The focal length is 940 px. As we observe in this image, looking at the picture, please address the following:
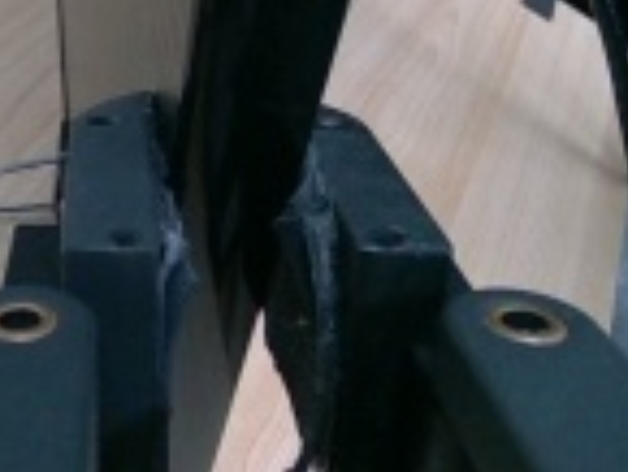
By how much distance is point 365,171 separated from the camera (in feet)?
0.316

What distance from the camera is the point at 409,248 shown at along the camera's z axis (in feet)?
0.268

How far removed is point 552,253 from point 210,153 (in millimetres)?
392

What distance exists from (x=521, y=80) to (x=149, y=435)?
49.7cm

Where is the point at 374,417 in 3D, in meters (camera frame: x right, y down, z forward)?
(0.005, 0.016, 0.087)

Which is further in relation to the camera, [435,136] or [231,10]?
[435,136]

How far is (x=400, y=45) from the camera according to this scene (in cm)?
51.2

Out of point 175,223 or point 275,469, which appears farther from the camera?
point 275,469

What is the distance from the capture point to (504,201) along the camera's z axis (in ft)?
1.534

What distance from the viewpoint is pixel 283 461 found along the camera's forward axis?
311 mm

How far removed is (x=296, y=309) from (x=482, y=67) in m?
0.469

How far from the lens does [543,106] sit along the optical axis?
0.543m

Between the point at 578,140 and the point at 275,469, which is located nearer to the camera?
the point at 275,469

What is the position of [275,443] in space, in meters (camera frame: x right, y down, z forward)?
(-0.014, 0.067, 0.314)

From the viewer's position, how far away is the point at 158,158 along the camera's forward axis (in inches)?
3.82

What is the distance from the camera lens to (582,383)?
7.3 centimetres

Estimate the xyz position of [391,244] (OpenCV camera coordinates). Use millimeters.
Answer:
(6, 1, 84)

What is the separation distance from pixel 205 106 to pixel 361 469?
0.036 m

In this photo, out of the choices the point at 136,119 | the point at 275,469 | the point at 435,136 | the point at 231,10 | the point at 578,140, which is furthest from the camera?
the point at 578,140

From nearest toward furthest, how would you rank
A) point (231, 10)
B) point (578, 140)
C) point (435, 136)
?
1. point (231, 10)
2. point (435, 136)
3. point (578, 140)

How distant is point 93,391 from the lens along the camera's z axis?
0.066 metres

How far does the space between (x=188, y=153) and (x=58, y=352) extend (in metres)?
0.027
